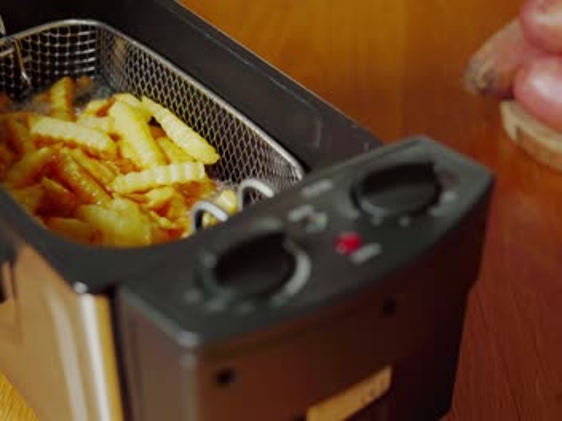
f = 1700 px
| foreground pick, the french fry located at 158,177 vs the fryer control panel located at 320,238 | The fryer control panel |
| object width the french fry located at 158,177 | 10 millimetres |
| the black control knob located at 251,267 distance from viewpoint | 769 millimetres |
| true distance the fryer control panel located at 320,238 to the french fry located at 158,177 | 199 millimetres |
